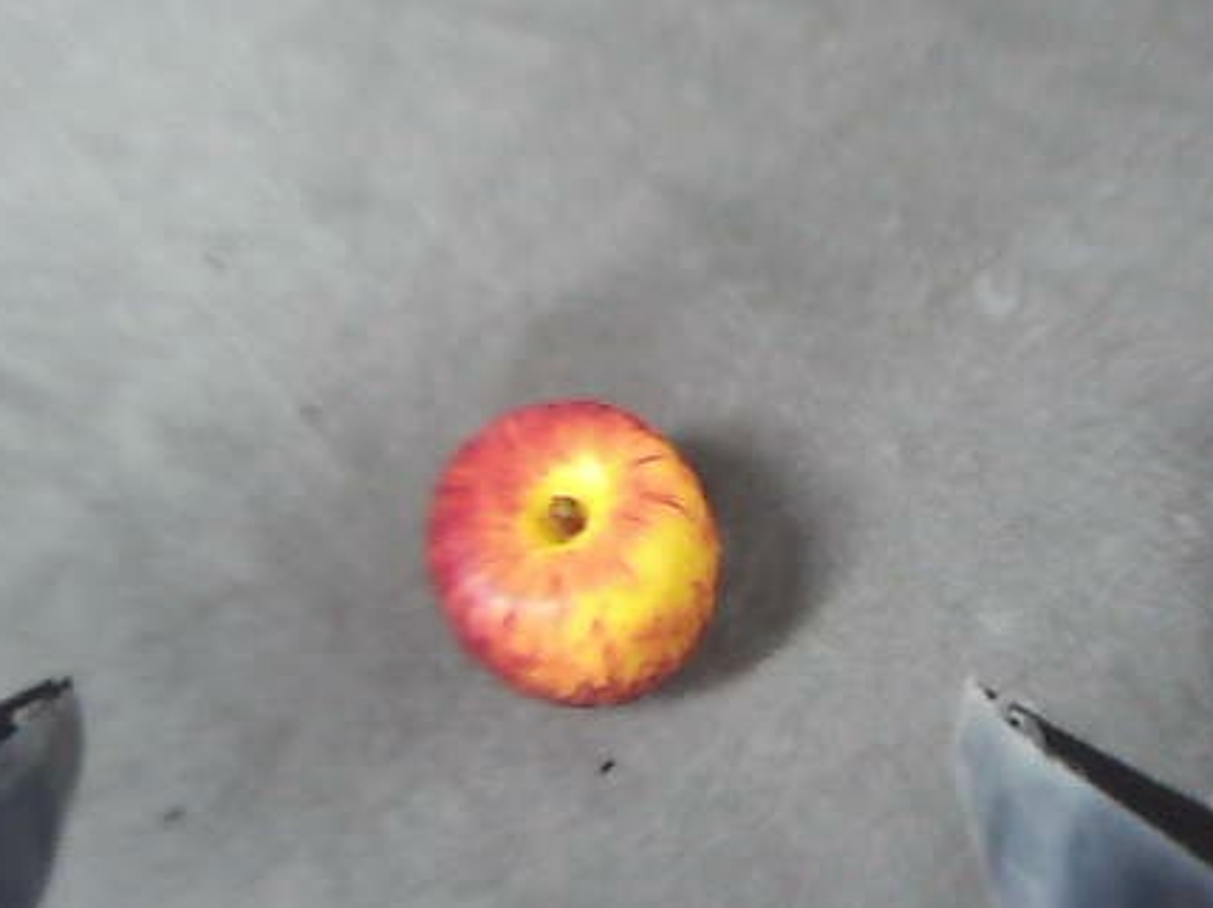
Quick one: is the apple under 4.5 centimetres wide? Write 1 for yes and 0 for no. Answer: 0
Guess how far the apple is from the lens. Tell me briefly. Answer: The apple has a depth from the camera of 28.1 centimetres.
